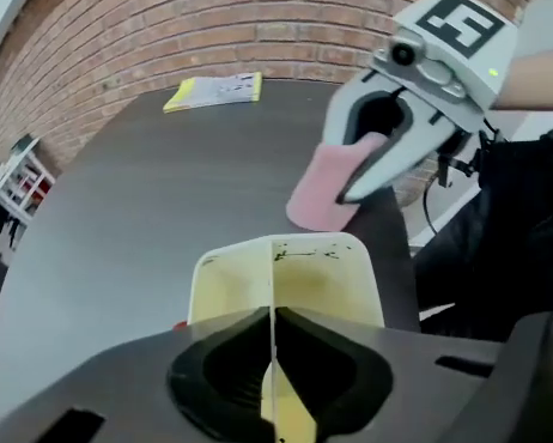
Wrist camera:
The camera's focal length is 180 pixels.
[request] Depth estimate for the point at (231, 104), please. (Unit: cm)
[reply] Around 40.8 cm.
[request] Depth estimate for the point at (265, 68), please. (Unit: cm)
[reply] Around 48.1 cm.
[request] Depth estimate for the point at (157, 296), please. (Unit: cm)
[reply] Around 18.3 cm.
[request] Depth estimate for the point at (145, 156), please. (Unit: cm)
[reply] Around 31.6 cm.
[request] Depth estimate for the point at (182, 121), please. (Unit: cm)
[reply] Around 37.9 cm.
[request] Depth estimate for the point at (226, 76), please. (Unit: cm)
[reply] Around 50.6 cm.
